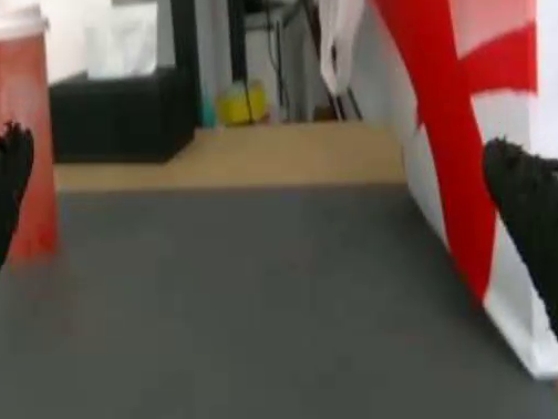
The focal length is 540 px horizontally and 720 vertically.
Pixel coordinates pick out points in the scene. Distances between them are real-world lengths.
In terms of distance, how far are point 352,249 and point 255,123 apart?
70.0cm

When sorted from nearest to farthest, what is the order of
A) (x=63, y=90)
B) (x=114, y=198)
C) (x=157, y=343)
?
1. (x=157, y=343)
2. (x=114, y=198)
3. (x=63, y=90)

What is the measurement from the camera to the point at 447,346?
38.5cm

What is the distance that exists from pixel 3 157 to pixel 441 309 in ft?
1.213

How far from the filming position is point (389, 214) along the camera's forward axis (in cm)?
56.9

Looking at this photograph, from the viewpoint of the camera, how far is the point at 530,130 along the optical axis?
320 millimetres

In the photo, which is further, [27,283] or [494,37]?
[27,283]

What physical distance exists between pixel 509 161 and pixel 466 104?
0.238 meters

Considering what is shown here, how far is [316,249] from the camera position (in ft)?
1.687

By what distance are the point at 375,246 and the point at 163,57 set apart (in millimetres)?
755

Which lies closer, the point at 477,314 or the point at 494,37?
the point at 494,37

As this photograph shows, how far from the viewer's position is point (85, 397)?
355mm

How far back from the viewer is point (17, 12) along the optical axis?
0.471 metres

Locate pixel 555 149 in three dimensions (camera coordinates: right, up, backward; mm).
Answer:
(153, 26, -320)

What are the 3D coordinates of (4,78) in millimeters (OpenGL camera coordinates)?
(-257, 91, -470)

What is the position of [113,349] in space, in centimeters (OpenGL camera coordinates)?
(-12.5, -7.9, -39.9)

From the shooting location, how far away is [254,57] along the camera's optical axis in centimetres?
191.6

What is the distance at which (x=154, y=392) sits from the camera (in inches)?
14.06

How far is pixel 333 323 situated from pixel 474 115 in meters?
0.151

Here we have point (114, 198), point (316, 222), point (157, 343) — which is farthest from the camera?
point (114, 198)

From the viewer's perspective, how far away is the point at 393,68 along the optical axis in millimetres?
421

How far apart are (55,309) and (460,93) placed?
1.128ft

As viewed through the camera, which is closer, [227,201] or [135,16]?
[227,201]
